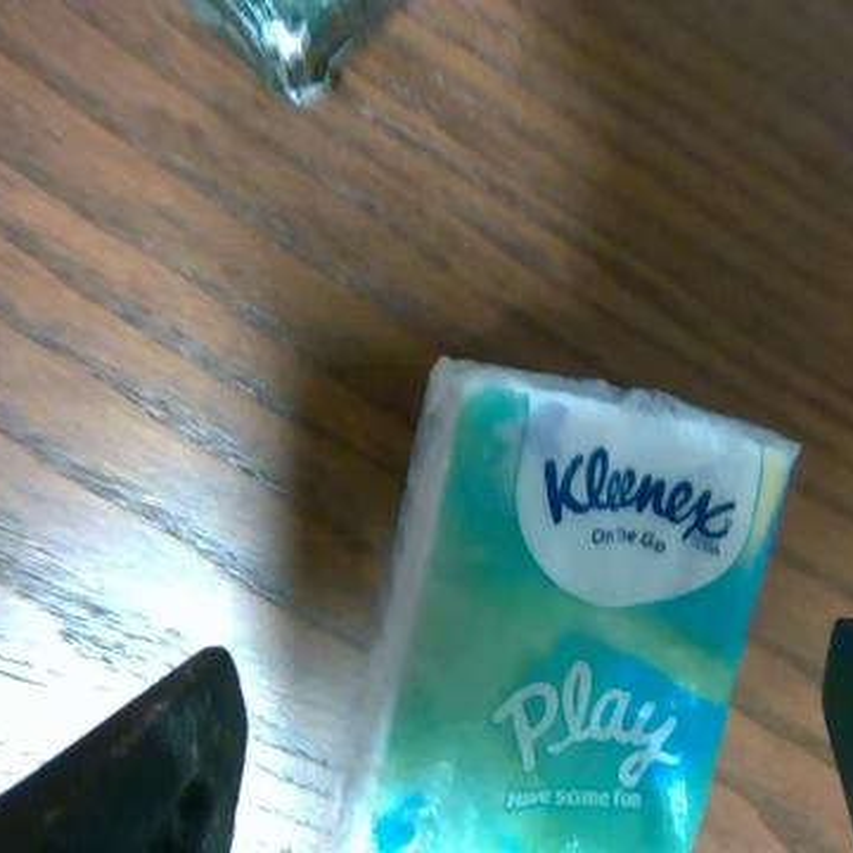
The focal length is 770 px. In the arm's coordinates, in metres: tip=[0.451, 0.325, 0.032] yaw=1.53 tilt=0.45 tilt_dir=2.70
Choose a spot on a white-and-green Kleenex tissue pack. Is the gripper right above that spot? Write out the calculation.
White-and-green Kleenex tissue pack: at (598, 496)
Going straight down, the gripper lands at: (511, 702)
Error right in the image ~ 0.011 m
Error up in the image ~ 0.025 m
Image right, in the arm's axes = (cos(yaw), sin(yaw)) = (cos(1.53), sin(1.53)) = (0.041, 0.999)
Image up, in the arm's axes = (-sin(yaw), cos(yaw)) = (-0.999, 0.041)
Move = error right * image right + error up * image up = 0.011 * (0.041, 0.999) + 0.025 * (-0.999, 0.041) = (-0.025, 0.012) m
Goal = tip + move = (0.451, 0.325) + (-0.025, 0.012) = (0.426, 0.337) m
Distance to move = sqrt((-0.025)**2 + 0.012**2) = 0.028 m
Lined up (within 0.02 m)? 0.028 >= 0.02, so no
